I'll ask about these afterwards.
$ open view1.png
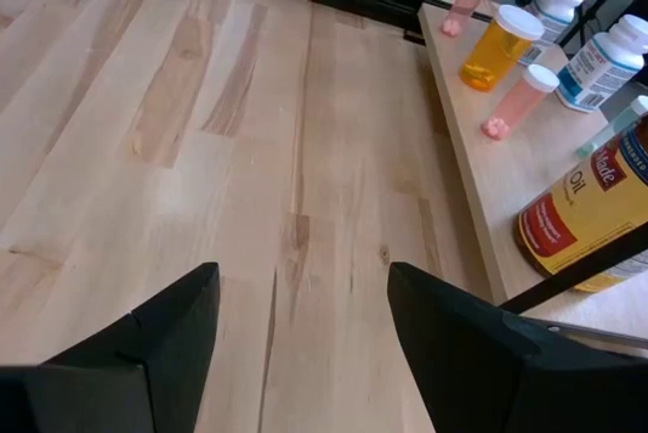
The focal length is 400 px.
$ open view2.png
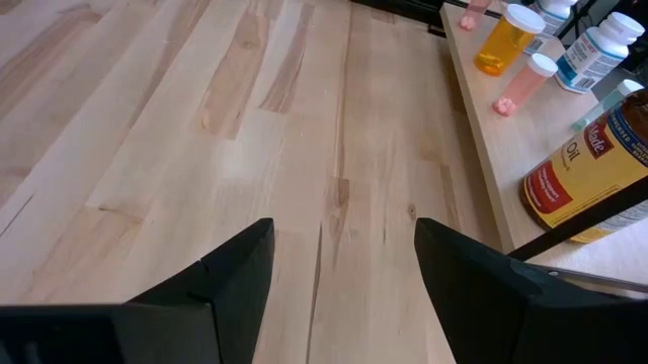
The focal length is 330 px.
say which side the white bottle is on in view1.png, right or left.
Right.
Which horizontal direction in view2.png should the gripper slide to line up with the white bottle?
Right.
